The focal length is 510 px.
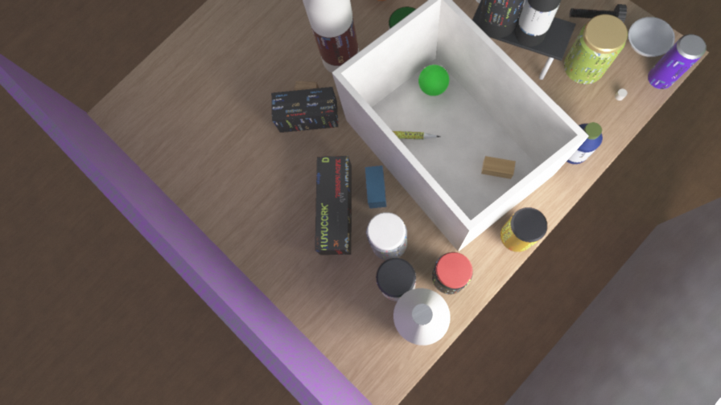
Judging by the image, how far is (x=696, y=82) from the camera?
77.68 inches

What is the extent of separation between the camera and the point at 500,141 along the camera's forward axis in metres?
1.10

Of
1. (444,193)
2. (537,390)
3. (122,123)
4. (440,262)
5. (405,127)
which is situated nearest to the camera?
(444,193)

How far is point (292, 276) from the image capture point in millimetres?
1077

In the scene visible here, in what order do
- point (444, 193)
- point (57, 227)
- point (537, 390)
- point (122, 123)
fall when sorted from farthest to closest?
1. point (57, 227)
2. point (537, 390)
3. point (122, 123)
4. point (444, 193)

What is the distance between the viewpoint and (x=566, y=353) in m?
1.59

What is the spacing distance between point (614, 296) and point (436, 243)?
878 millimetres

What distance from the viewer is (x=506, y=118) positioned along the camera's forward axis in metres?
1.06

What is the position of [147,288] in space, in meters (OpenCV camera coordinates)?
(-0.821, 0.333, 1.978)

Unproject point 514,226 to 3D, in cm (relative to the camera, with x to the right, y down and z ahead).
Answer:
(28.1, 4.3, 93.7)

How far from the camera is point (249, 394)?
1845 mm

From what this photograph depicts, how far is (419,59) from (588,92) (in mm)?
374

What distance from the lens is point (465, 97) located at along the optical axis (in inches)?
44.69

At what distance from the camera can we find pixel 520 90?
933 mm

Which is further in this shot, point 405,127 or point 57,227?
point 57,227

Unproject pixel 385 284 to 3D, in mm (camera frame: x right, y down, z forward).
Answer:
(45, 152, 945)

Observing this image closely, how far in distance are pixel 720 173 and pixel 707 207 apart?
495mm

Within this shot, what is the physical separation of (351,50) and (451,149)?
0.995 ft

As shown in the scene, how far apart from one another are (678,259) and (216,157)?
122.4cm

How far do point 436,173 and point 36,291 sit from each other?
5.759 feet

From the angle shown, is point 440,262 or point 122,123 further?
point 122,123

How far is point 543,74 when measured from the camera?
1.11 meters
